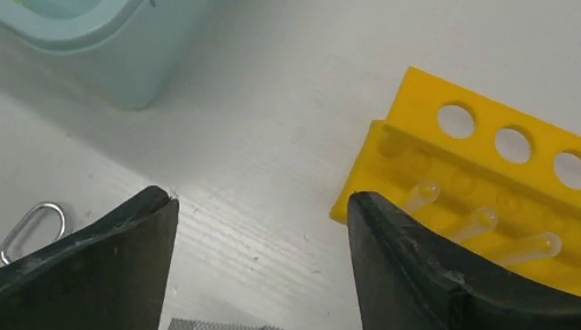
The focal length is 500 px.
The surface at (x=150, y=2) — depth?
Answer:
24.7 cm.
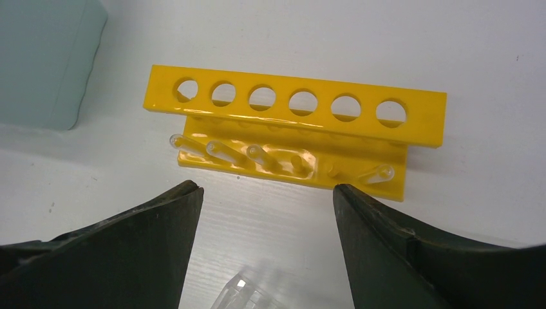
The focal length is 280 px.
The surface at (x=426, y=254) — depth?
Answer:
6.3 cm.
